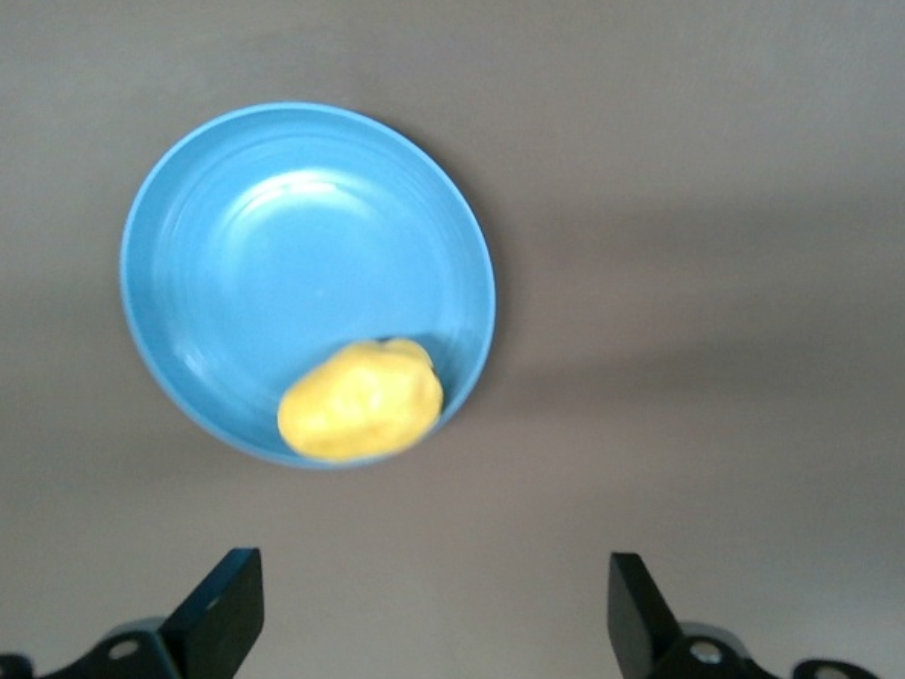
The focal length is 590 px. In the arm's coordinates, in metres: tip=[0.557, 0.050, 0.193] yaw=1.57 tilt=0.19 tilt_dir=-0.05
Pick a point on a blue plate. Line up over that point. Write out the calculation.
Blue plate: at (295, 232)
Where the gripper would land: (460, 361)
Error right in the image ≈ -0.089 m
Error up in the image ≈ 0.071 m
Image right, in the arm's axes = (cos(yaw), sin(yaw)) = (cos(1.57), sin(1.57)) = (0.001, 1.000)
Image up, in the arm's axes = (-sin(yaw), cos(yaw)) = (-1.000, 0.001)
Move = error right × image right + error up × image up = -0.089 × (0.001, 1.000) + 0.071 × (-1.000, 0.001) = (-0.071, -0.089) m
Target = tip + move = (0.557, 0.050) + (-0.071, -0.089) = (0.486, -0.039) m
Distance to move = √((-0.071)² + (-0.089)²) = 0.114 m
Lined up to begin with (within 0.02 m)? 0.114 ≥ 0.02, so no
